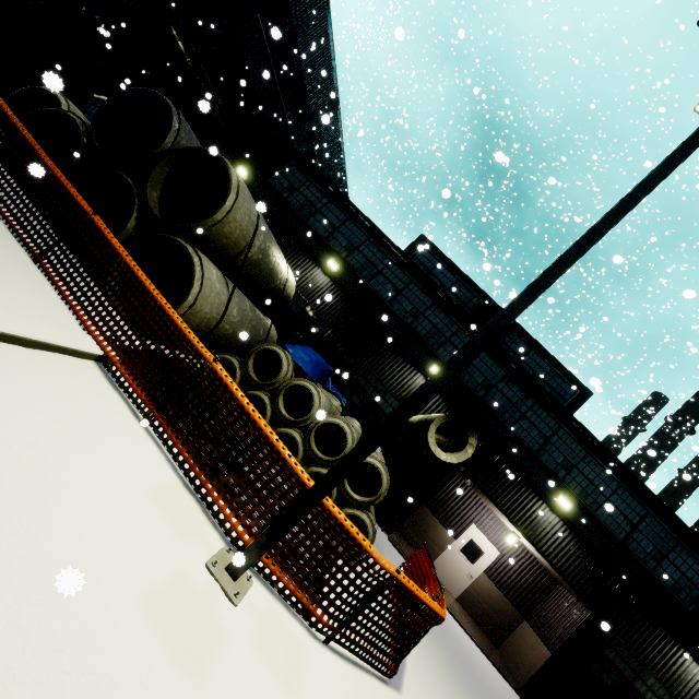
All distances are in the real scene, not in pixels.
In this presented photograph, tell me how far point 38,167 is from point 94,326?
2176 mm

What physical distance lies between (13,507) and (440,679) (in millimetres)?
7734

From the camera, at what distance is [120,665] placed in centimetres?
225

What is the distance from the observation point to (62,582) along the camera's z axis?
1.87 meters

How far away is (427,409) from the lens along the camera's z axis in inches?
515

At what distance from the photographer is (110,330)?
4.84 meters

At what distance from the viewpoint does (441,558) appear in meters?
13.9

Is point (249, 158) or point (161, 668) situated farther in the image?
point (249, 158)

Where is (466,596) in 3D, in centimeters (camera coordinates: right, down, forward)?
(456, 960, 1356)

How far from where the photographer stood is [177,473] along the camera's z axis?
443 cm

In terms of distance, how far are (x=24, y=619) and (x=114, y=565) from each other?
692 mm

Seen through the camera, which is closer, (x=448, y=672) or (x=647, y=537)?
(x=448, y=672)

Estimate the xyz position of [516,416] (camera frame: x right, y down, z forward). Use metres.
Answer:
(6.18, 2.49, 12.97)

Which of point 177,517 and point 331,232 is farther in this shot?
point 331,232

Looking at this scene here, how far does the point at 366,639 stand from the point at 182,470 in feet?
10.7

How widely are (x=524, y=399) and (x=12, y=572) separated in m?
13.9

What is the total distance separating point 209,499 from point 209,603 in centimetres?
147

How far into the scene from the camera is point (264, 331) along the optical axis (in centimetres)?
1085

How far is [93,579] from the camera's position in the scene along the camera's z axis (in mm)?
2518

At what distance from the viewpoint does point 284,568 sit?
421 cm

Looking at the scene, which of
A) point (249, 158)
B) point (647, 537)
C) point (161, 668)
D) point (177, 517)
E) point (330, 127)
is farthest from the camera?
point (330, 127)

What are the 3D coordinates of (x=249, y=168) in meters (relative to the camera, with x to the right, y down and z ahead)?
(-4.45, -8.04, 15.55)

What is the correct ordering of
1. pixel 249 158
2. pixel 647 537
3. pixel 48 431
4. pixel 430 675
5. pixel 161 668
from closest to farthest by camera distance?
pixel 161 668 → pixel 48 431 → pixel 430 675 → pixel 647 537 → pixel 249 158
